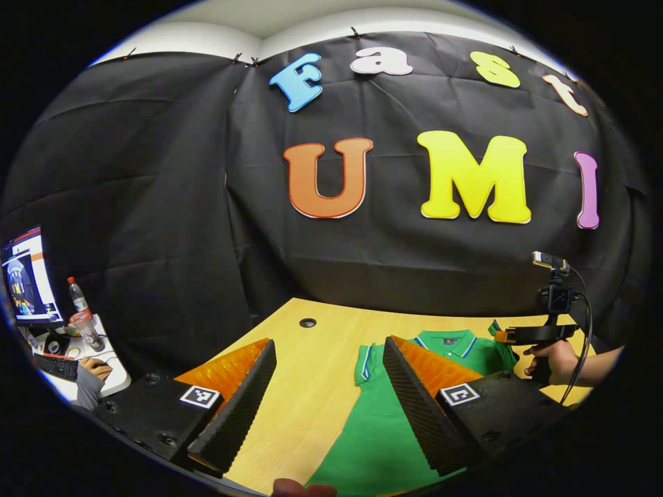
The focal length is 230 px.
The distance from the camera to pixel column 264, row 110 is 66.3cm.
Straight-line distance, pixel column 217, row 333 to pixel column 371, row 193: 78.4cm.
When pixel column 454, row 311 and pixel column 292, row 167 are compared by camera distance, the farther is pixel column 292, row 167.
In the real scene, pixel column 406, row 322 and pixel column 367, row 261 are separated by 23.9cm, point to point.
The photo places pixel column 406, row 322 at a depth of 58.6cm.
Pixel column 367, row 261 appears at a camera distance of 65.5cm.
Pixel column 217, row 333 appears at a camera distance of 70.4cm.
